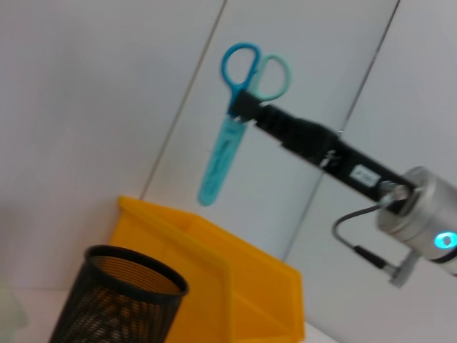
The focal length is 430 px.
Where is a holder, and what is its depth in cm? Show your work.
Location: (121, 301)
Edge pixels: (71, 288), (169, 328)
Size in pixels = sqrt((169 - 71)^2 + (328 - 288)^2) = 106 px
True size: about 7.6 cm
Depth = focal length * true size / size in pixels = 430 * 7.6 / 106 = 30.8 cm
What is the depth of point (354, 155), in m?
0.365
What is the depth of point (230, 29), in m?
0.547
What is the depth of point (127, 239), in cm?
49.2
